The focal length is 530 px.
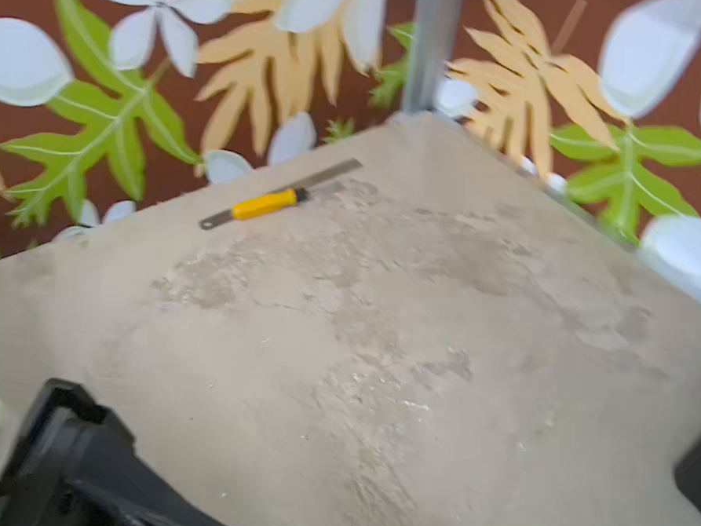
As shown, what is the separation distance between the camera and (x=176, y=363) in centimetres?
45.7

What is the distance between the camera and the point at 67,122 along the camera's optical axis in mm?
555

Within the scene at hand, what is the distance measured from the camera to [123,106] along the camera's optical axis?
0.58 meters

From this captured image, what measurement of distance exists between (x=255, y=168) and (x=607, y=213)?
0.44 metres

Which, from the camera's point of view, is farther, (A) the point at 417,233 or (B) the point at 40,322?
(A) the point at 417,233

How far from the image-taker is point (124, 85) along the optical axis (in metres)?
0.57

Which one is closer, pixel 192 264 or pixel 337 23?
pixel 192 264

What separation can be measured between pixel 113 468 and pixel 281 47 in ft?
1.94

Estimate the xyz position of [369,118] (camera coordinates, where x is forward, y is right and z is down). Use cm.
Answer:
(83.0, 2.1, -19.4)

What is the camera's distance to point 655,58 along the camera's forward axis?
587mm

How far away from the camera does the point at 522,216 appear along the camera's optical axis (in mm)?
643

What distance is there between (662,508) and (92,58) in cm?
62.6

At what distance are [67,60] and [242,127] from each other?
8.90 inches

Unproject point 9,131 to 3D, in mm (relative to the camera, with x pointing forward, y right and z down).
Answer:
(523, -353, -126)

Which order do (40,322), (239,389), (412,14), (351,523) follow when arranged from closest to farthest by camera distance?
(351,523), (239,389), (40,322), (412,14)

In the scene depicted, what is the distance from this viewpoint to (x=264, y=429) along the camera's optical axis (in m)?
0.42

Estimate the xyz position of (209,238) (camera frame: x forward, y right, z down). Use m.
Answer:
(0.580, -0.159, -0.024)

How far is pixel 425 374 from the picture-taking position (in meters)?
0.47

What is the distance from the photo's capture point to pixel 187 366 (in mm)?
456

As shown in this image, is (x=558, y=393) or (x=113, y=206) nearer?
(x=558, y=393)

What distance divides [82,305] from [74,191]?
0.17 metres

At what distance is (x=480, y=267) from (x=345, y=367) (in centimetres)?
19.1

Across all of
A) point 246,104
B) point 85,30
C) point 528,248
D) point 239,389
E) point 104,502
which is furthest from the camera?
point 246,104
